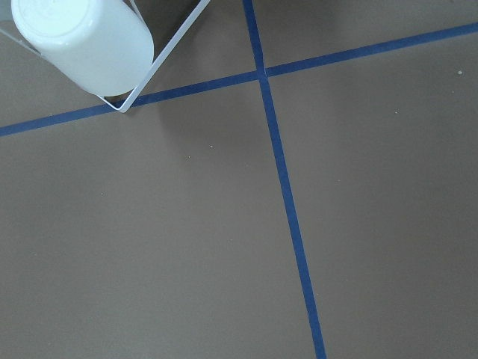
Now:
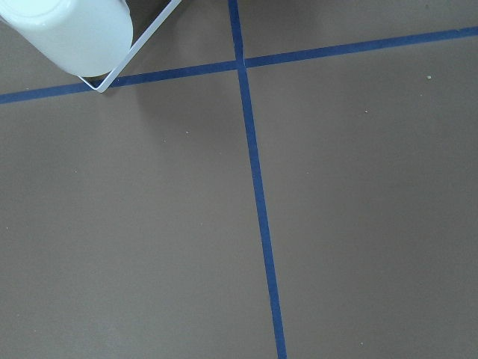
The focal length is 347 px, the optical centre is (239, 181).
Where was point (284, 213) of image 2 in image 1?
[317, 224]
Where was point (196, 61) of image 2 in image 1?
[217, 74]
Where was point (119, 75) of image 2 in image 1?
[141, 93]
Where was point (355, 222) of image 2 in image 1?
[394, 229]
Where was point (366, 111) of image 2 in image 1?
[395, 112]
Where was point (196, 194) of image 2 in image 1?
[223, 209]
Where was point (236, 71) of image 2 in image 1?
[257, 81]
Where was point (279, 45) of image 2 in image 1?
[300, 52]
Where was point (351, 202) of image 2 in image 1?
[387, 208]
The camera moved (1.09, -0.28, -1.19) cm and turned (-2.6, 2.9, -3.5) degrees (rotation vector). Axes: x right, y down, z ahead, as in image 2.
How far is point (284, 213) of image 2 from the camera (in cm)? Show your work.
Match in image 1: (317, 224)
Lens distortion: small
Corrected for the turn = (317, 224) rotated by (2.6, -2.9, 3.5) degrees = (296, 212)
Disparity in x = 296 − 284 = 12 px
Pixels from centre = 296 − 239 = 57 px
Depth = (focal length × move right − pixels from centre × move ahead) / disparity = (347 × 1.09 − 57 × (-1.19)) / 12 = (378.23 − (-67.83)) / 12 = 446.06 / 12 = 37.2 cm
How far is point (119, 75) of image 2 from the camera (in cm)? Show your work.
Match in image 1: (141, 93)
Lens distortion: small
Corrected for the turn = (141, 93) rotated by (2.6, -2.9, 3.5) degrees = (127, 68)
Disparity in x = 127 − 119 = 8 px, too small to triangulate
Estimated depth ≈ 37.1 cm
